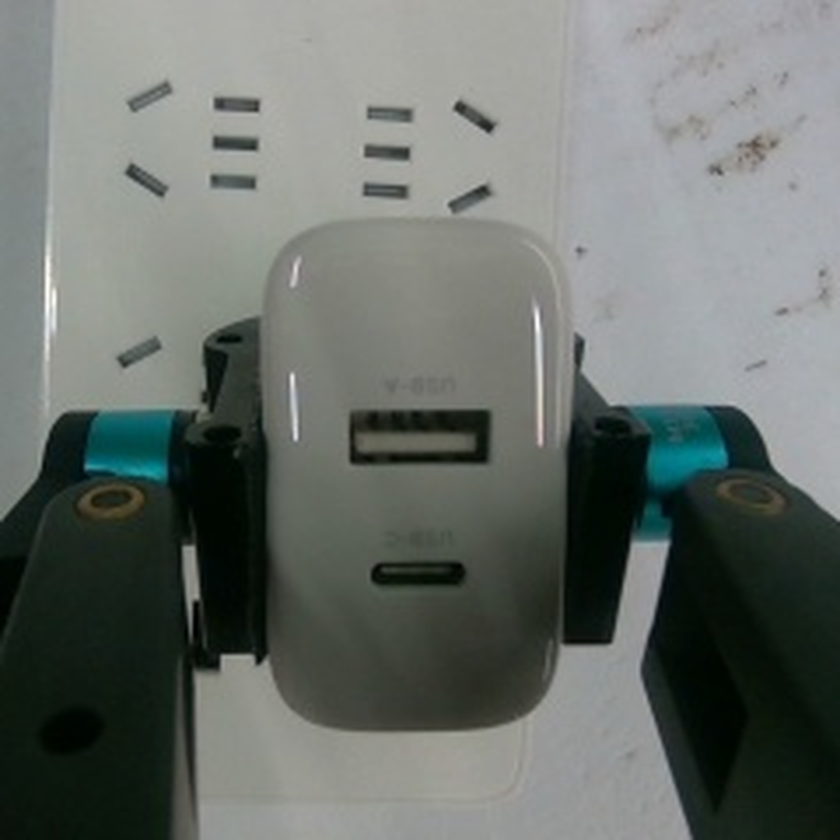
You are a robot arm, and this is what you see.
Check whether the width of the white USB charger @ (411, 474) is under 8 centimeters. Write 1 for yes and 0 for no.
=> 1
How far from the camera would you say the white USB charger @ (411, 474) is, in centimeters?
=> about 8.8 centimeters
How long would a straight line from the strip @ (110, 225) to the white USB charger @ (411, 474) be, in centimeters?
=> about 7.0 centimeters
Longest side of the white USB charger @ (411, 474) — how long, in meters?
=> about 0.061 meters
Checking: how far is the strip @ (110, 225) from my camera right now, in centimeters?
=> about 12.5 centimeters
